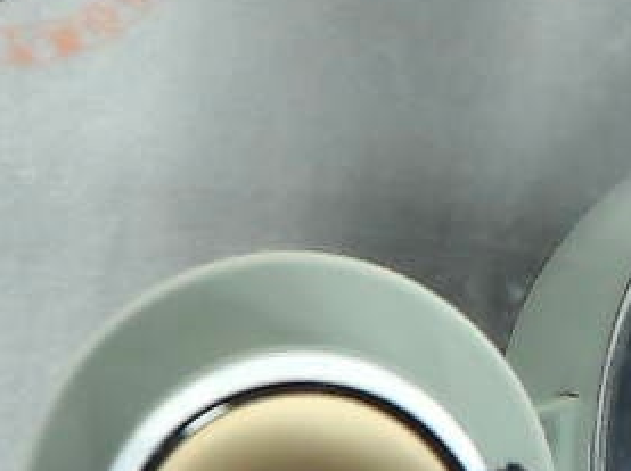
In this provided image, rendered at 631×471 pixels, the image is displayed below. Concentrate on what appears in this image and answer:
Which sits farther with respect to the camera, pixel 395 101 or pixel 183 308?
pixel 395 101

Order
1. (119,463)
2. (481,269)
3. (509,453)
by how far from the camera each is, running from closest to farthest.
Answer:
(119,463) < (509,453) < (481,269)

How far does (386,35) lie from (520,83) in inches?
2.25

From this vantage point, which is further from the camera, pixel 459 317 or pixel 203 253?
pixel 203 253

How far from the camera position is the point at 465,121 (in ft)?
1.349

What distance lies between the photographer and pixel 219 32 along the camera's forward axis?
0.420 meters

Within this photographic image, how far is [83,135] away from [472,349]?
1.020 ft

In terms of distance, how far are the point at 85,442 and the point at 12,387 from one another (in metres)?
0.283

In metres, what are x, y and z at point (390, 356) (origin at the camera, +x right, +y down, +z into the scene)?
(0.009, 0.014, 0.118)

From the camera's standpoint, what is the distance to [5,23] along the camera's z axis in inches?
16.59

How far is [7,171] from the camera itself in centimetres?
41.0

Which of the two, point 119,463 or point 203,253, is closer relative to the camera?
point 119,463

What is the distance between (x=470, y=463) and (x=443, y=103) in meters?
0.317

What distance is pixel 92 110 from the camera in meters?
0.414

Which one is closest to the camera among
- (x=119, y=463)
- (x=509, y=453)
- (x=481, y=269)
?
(x=119, y=463)

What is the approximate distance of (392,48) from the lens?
1.369ft

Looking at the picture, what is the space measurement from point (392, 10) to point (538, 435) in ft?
1.017

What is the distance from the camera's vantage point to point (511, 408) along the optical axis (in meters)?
0.130

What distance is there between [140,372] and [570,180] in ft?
1.014

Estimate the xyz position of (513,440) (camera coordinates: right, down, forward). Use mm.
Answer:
(25, 25, 128)

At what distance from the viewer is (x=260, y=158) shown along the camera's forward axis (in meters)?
0.410

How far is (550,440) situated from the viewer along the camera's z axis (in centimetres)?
26.4

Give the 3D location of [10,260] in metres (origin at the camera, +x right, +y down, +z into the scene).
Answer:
(-0.119, 0.010, 0.403)
